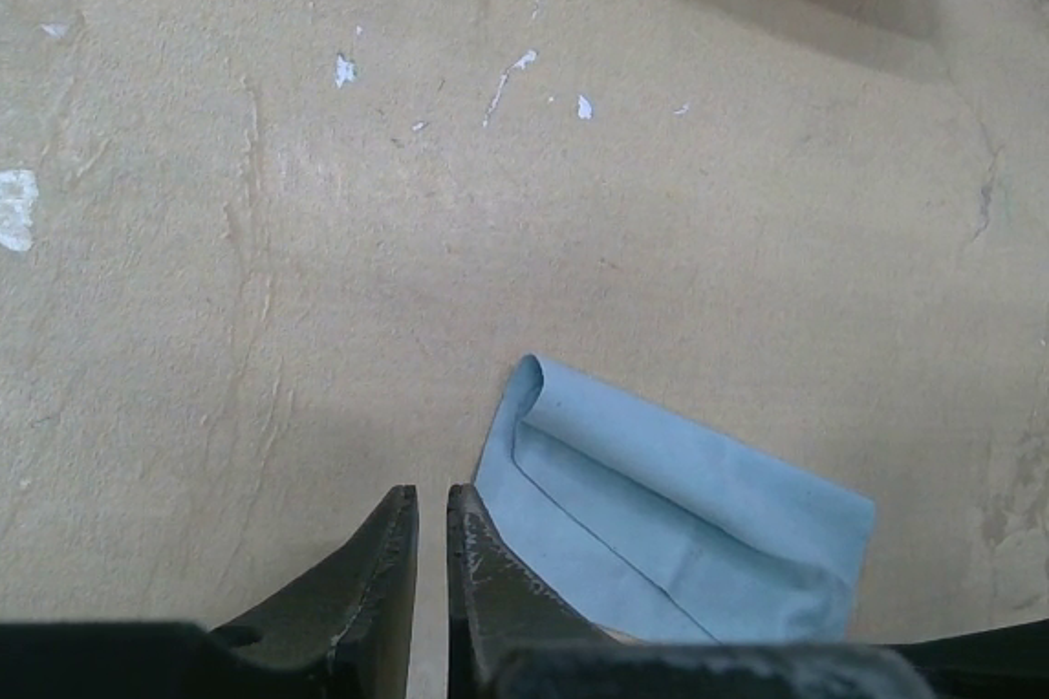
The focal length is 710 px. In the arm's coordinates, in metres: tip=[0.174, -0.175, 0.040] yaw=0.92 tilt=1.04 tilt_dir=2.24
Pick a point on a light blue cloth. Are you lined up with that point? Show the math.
Light blue cloth: pixel (672, 531)
Going straight down, the gripper lands at: (392, 500)
Offset right in the picture ≈ 0.084 m
Offset up in the picture ≈ -0.009 m
Picture right, in the arm's axes = (cos(yaw), sin(yaw)) = (cos(0.92), sin(0.92)) = (0.606, 0.796)
Picture up, in the arm's axes = (-sin(yaw), cos(yaw)) = (-0.796, 0.606)
Move = offset right × picture right + offset up × picture up = 0.084 × (0.606, 0.796) + (-0.009) × (-0.796, 0.606) = (0.058, 0.061) m
Goal = tip + move = (0.174, -0.175) + (0.058, 0.061) = (0.232, -0.114) m
Length of the move = √(0.058² + 0.061²) = 0.084 m
Lined up (within 0.02 m)? 0.084 ≥ 0.02, so no
